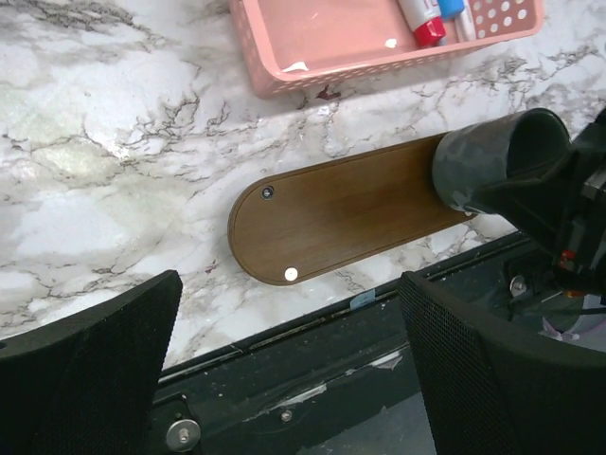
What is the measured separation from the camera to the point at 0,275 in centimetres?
28.2

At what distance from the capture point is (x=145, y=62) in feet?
1.009

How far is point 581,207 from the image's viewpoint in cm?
22.1

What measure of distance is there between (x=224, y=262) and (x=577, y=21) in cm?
56.2

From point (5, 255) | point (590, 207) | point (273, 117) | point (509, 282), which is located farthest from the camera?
point (509, 282)

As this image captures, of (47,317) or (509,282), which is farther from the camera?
(509,282)

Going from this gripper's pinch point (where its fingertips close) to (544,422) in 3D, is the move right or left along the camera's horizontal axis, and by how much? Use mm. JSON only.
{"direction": "right", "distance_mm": 47}

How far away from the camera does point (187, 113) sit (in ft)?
1.060

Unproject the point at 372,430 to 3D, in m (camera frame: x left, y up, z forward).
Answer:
(-0.075, -0.225, 0.418)

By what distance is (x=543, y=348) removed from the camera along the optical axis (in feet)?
0.241

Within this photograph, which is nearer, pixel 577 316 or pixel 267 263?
pixel 267 263

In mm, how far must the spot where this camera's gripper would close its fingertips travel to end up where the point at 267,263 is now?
186

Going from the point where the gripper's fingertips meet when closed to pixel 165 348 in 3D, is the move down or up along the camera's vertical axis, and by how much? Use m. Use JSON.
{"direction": "down", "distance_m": 0.023}

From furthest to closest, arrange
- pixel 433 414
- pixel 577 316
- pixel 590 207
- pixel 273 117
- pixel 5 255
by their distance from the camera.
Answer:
pixel 577 316 > pixel 273 117 > pixel 5 255 > pixel 590 207 > pixel 433 414

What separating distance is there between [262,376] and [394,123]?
298 millimetres

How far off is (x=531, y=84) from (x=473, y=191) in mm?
259

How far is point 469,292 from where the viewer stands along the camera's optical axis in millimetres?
462

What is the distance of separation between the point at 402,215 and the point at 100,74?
0.984 ft

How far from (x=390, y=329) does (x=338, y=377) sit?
80 millimetres

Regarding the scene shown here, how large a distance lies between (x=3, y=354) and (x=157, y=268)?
265mm

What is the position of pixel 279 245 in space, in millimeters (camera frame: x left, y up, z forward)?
(24, -12, 336)

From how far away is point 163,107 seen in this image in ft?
1.034

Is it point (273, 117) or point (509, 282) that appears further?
point (509, 282)

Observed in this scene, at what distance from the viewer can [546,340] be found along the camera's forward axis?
0.081m

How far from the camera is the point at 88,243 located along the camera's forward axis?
0.302m

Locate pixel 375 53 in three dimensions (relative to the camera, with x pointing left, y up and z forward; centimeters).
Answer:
(-7.2, 18.6, 38.5)

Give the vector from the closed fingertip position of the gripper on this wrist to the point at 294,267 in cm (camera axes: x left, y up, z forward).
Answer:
(0.4, -1.4, 19.3)
